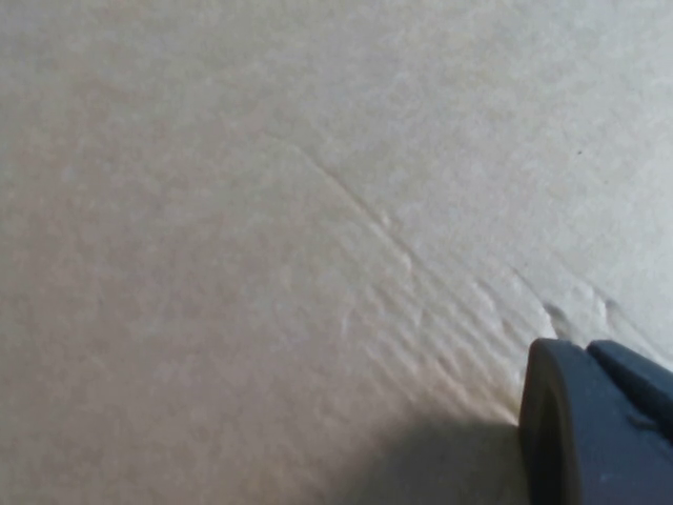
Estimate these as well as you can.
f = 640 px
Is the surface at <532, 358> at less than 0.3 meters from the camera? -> yes
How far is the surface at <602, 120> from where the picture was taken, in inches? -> roughly 6.5 inches
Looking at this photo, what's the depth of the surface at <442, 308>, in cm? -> roughly 13.0 centimeters
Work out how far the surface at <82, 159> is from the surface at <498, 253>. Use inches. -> roughly 3.5 inches
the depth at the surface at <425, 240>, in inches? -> roughly 5.4 inches
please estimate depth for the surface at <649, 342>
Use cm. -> roughly 13.7 centimeters
